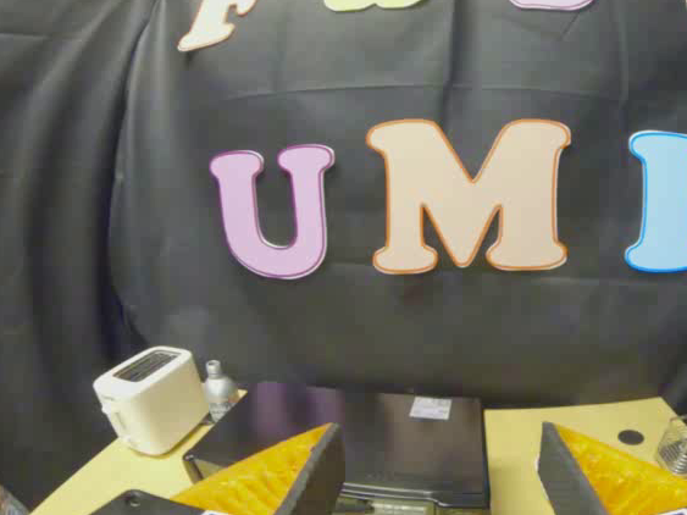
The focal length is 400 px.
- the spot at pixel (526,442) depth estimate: 60.1 centimeters
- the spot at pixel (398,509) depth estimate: 31.7 centimeters
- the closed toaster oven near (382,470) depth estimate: 36.0 centimeters
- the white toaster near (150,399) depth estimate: 61.9 centimeters
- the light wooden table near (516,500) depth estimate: 46.0 centimeters
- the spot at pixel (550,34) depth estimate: 56.9 centimeters
